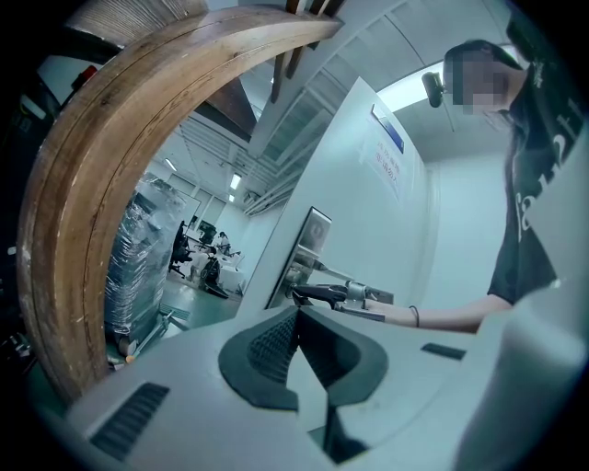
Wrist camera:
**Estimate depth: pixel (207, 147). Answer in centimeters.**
258 centimeters

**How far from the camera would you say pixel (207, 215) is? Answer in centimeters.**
386 centimeters

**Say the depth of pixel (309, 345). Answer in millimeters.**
87 millimeters

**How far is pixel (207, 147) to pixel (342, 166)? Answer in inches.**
143 inches

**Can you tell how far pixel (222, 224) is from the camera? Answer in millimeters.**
3801 millimeters

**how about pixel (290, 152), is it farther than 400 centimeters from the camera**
no

